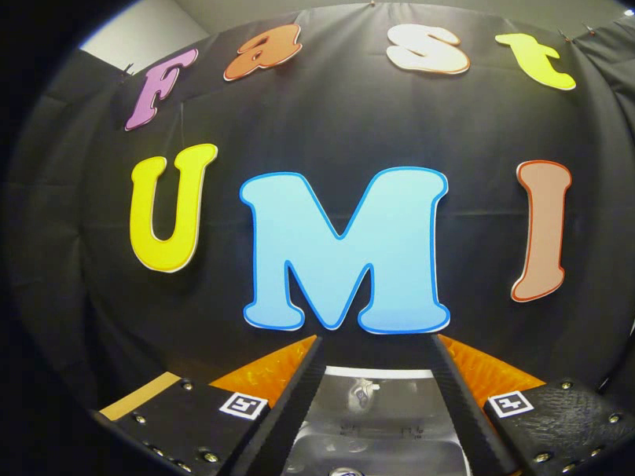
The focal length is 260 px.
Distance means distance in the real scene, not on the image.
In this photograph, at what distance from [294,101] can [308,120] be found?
0.068 metres

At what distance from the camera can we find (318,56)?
417 millimetres

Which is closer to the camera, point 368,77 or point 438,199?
point 438,199

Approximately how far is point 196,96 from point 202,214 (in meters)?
0.374

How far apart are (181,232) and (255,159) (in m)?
0.231

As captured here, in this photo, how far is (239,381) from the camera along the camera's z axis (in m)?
0.094

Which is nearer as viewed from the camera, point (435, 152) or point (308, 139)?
point (435, 152)

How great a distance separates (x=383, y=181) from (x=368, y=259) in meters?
0.140

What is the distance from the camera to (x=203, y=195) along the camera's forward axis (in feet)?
1.534

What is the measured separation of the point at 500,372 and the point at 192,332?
0.601m

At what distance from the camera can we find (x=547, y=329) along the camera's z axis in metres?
0.329

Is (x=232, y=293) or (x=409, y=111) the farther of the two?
(x=232, y=293)

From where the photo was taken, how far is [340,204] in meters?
0.390

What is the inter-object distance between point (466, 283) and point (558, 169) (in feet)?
1.065

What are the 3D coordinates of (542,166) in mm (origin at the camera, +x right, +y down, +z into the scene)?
(402, -155, 299)

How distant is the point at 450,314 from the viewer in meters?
0.357

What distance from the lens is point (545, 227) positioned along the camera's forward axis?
1.017 ft

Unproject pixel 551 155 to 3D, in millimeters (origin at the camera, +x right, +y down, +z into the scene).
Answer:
(434, -187, 293)

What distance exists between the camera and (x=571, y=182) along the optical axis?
28.5 centimetres

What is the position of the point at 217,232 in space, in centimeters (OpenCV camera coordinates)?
(-19.6, -1.0, 45.7)

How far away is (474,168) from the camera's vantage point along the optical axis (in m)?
0.338
